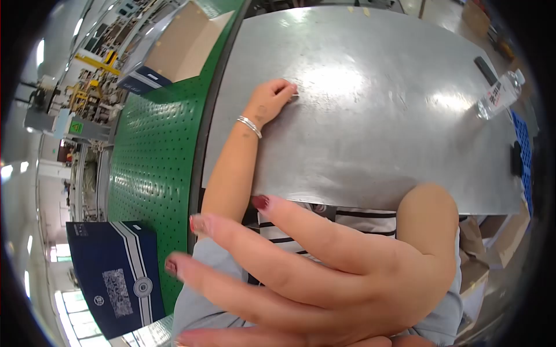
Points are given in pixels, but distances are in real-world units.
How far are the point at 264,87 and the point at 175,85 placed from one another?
0.43m

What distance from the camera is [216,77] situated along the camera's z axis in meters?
0.45

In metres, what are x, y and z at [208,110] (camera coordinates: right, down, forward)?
(-0.182, -0.184, 0.440)

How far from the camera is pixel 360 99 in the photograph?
1.051 ft

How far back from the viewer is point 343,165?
1.052 feet

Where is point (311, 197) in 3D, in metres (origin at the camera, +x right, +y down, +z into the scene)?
(0.071, 0.038, 0.335)

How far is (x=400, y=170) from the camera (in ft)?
0.91

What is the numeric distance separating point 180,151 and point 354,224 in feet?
1.71

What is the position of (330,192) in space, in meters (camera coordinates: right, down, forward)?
(0.105, 0.029, 0.325)

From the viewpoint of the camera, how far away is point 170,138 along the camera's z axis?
489 mm

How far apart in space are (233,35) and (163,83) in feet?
1.07

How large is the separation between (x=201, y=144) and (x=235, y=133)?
0.522ft

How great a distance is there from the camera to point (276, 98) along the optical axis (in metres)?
0.32

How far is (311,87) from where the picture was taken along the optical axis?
1.180 feet

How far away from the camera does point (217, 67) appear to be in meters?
0.46

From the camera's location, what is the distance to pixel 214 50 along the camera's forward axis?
0.48m
